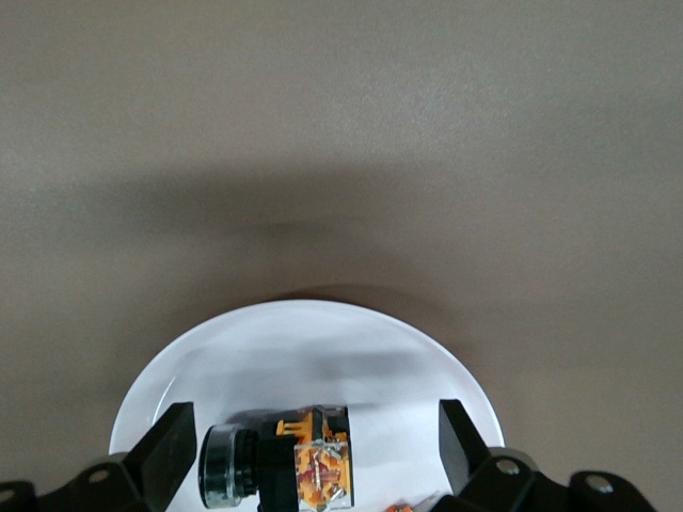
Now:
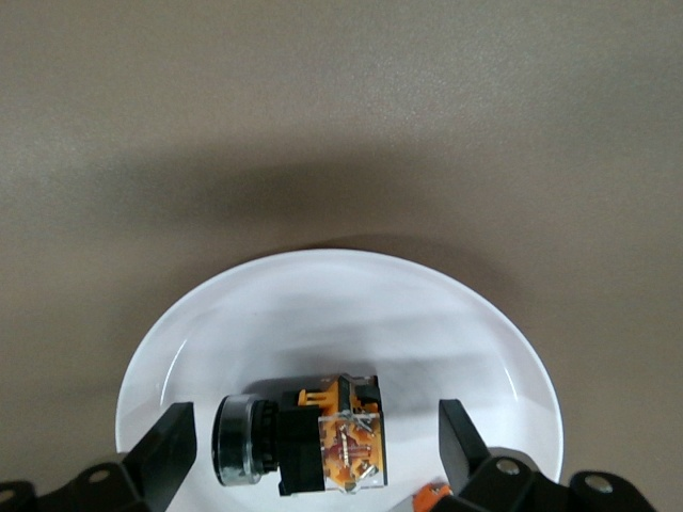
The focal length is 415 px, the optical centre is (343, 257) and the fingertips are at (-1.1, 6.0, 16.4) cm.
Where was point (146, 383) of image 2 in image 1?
[139, 415]
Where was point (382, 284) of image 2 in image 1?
[353, 327]
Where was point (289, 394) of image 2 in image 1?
[268, 424]
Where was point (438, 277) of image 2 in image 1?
[400, 325]
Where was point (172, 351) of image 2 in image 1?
[163, 385]
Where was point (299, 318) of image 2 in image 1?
[279, 356]
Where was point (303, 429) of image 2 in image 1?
[281, 456]
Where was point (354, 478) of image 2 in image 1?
[325, 500]
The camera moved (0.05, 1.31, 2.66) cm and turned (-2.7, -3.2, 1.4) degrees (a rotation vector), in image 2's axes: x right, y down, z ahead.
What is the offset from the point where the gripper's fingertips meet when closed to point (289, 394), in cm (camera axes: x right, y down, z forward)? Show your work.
In image 1: (268, 424)
Lens distortion: small
With the camera's turn undone = (268, 424) rotated by (2.7, 3.2, -1.4) degrees = (297, 402)
Disparity in x = 297 - 289 = 8 px, too small to triangulate
Depth by eye ≈ 17.7 cm
Right of the camera = (x - centre x) · depth / focal length = (289 - 343) · 17.7 / 415 = -2.3 cm
Down from the camera = (y - centre y) · depth / focal length = (394 - 257) · 17.7 / 415 = 5.8 cm
Offset = (right, down, depth) - fingertips = (-2.3, 5.8, 17.7) - (-1.1, 6.0, 16.4) = (-1.2, -0.2, 1.3) cm
Would the fingertips close on that exact spot? maybe
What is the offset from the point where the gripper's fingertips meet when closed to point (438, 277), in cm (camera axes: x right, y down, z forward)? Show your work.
In image 1: (400, 325)
Lens distortion: small
With the camera's turn undone = (400, 325) rotated by (2.7, 3.2, -1.4) degrees = (425, 304)
Disparity in y = 304 - 277 = 27 px
Pixels from centre = 304 - 257 = 47 px
Depth = (focal length · move down - pixels from centre · move ahead) / disparity = (415 · 1.31 - 47 · 2.66) / 27 = (543.65 - 125.02) / 27 = 418.63 / 27 = 15.5 cm
Right of the camera = (x - centre x) · depth / focal length = (438 - 343) · 15.5 / 415 = 3.5 cm
Down from the camera = (y - centre y) · depth / focal length = (277 - 257) · 15.5 / 415 = 0.7 cm
Offset = (right, down, depth) - fingertips = (3.5, 0.7, 15.5) - (-1.1, 6.0, 16.4) = (4.6, -5.3, -0.9) cm
Would the fingertips close on that exact spot? no
